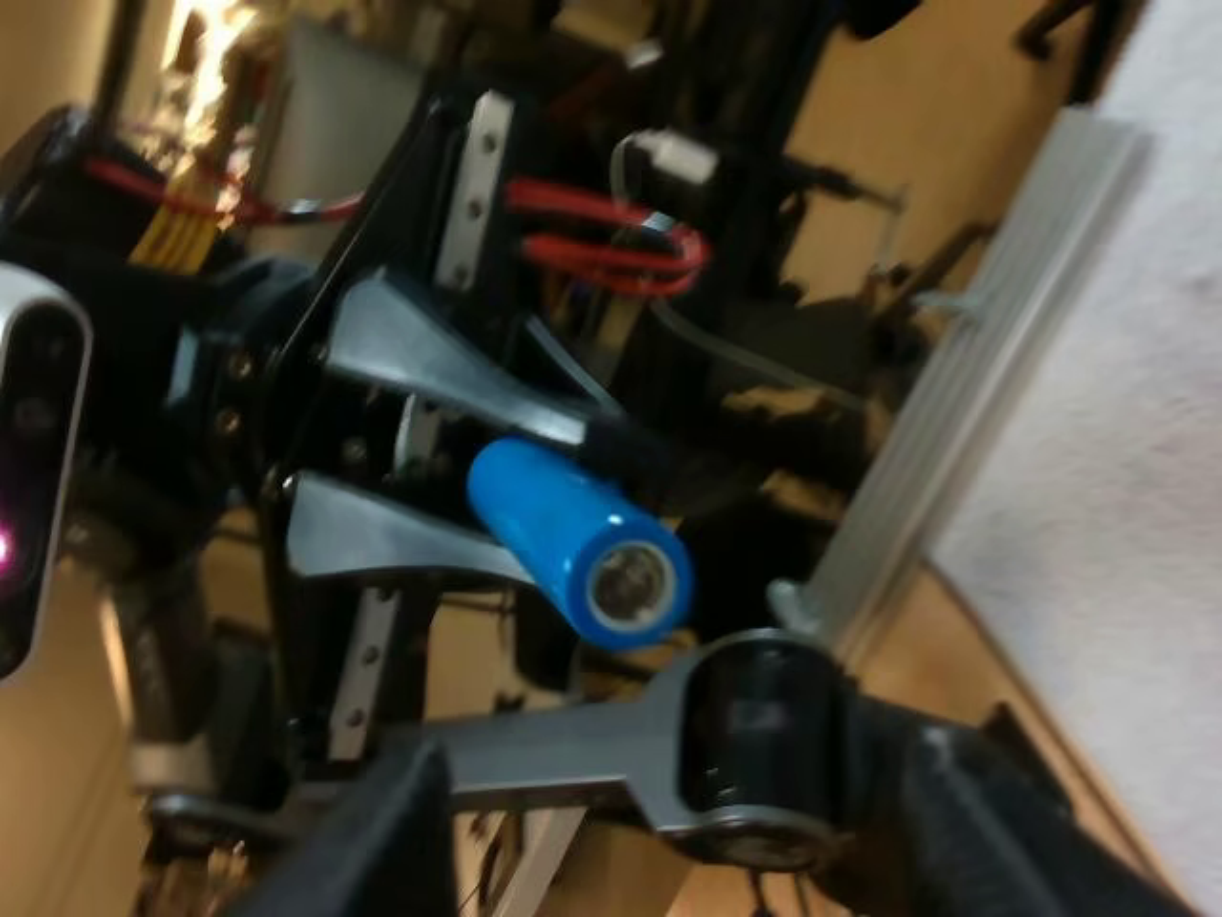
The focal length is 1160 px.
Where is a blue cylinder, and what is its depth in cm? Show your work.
Pixel: (571, 533)
Edges: (532, 579), (626, 498)
Size in the image = √((626 − 532)² + (579 − 498)²) = 124 px
Actual size ≈ 2.0 cm
Depth = focal length × actual size ÷ size in the image = 1160 × 2.0 ÷ 124 = 18.7 cm
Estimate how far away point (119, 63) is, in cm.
357.7
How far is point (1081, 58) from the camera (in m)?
2.00
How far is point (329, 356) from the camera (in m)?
0.24
